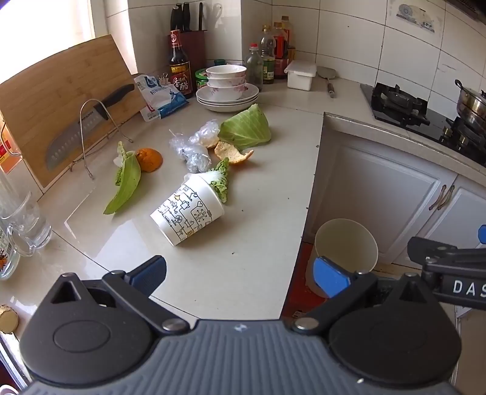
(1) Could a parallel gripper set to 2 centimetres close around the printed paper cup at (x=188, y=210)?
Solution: no
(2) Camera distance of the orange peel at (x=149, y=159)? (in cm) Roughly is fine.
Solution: 42 centimetres
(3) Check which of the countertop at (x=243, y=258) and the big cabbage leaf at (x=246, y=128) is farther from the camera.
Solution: the big cabbage leaf
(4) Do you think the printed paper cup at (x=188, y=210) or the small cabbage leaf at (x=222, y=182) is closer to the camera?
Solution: the printed paper cup
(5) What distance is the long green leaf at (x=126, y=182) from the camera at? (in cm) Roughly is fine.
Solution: 35 centimetres
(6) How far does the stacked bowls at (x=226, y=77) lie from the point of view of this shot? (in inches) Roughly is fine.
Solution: 21 inches
